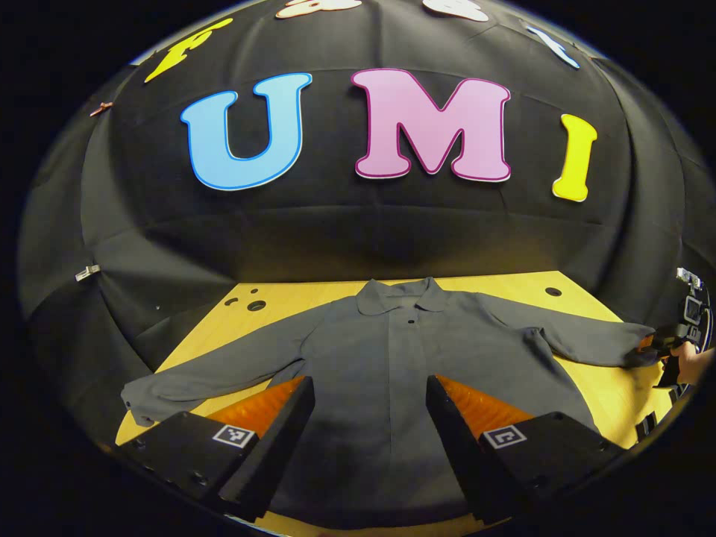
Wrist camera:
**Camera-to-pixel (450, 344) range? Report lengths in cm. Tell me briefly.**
Depth: 39.7 cm.

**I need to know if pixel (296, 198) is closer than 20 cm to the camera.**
No.

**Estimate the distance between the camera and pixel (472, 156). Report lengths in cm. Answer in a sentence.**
The camera is 41.9 cm from pixel (472, 156).

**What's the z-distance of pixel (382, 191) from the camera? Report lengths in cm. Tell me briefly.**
About 48.5 cm from the camera.

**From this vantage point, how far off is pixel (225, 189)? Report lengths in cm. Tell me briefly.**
Roughly 47.5 cm.

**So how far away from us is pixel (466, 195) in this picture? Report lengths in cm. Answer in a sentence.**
Its depth is about 47.7 cm.

